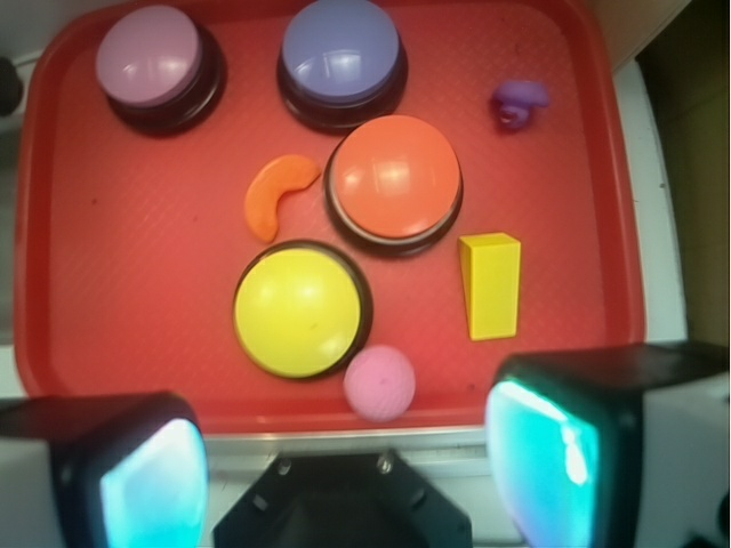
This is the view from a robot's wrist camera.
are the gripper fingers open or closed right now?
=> open
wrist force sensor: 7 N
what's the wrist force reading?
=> The wrist force sensor reads 7 N.
what depth is the point at (722,200) at
=> It's 21.0 centimeters away.
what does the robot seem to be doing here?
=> picking or sorting small objects in a tray
the depth at the yellow wedge near (492,285)?
=> Depth: 23.0 centimeters.
What's the distance to the point at (351,18) from the camera position?
=> Somewhere near 22.6 centimeters.
Camera distance of the red tray near (136,378)?
=> Around 25.0 centimeters.
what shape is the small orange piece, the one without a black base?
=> curved, like a crescent
